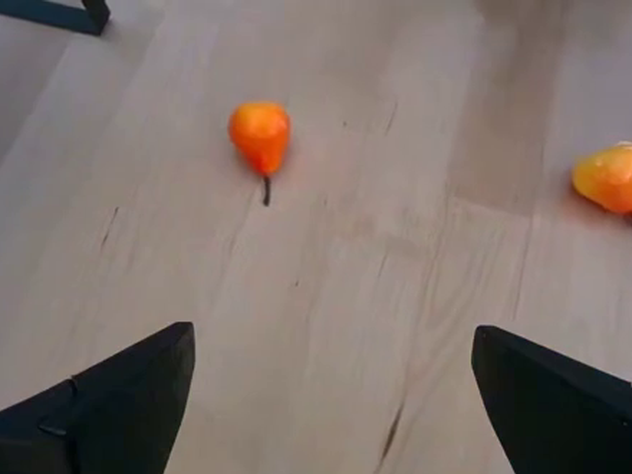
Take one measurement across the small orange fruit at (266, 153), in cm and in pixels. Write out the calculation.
Physical size ~ 2.5 cm
Edge pixels: (237, 153), (286, 153)
Size in the image = 286 - 237 = 49 px
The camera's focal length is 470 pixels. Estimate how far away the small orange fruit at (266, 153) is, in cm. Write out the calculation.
Depth = focal length * physical size / size in the image = 470 * 2.5 / 49 = 24.0 cm
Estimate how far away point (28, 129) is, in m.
0.261
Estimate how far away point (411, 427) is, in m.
0.209
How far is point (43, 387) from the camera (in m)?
0.218
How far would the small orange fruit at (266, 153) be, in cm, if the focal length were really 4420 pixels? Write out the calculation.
Depth = focal length * physical size / size in the image = 4420 * 2.5 / 49 = 225.5 cm
